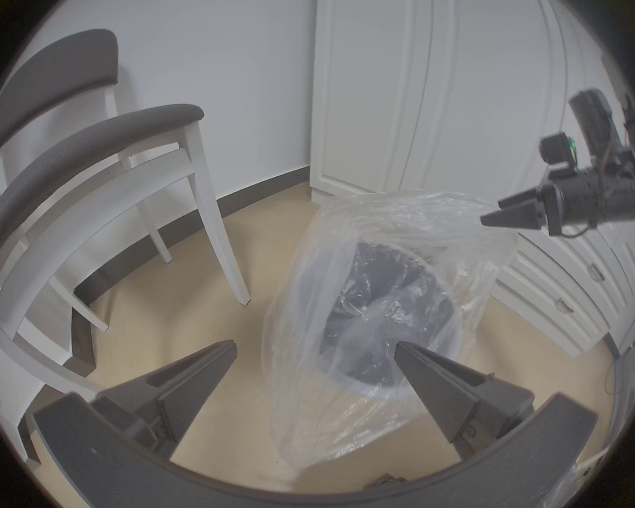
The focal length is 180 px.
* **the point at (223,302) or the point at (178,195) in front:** the point at (223,302)
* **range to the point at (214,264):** 54.2 centimetres
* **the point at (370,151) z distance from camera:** 55.5 centimetres
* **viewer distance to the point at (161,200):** 48.5 centimetres
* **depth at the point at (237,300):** 45.4 centimetres
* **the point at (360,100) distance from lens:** 46.6 centimetres
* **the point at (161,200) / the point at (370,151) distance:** 75.9 centimetres
